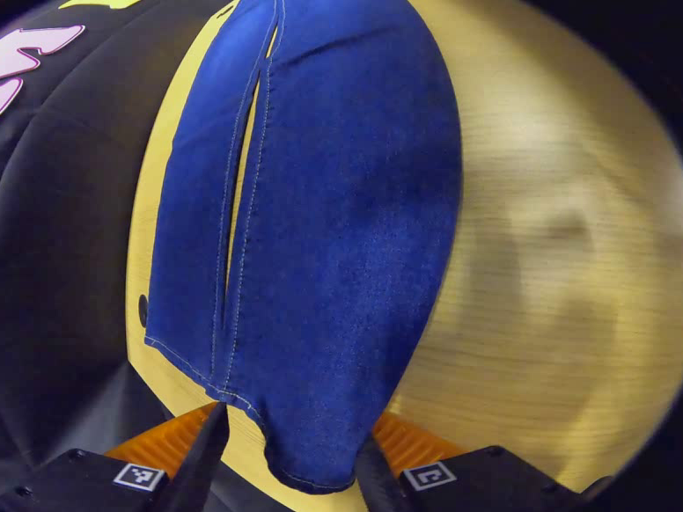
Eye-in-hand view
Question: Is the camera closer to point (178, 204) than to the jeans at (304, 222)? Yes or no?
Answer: no

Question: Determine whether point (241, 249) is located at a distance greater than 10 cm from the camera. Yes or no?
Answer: yes

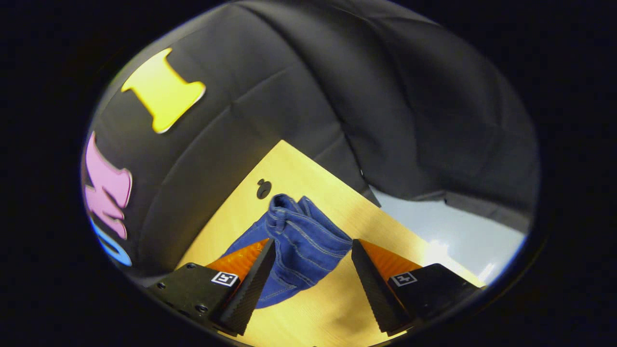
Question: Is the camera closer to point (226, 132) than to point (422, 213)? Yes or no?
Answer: yes

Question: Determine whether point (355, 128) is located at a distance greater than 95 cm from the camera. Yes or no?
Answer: no

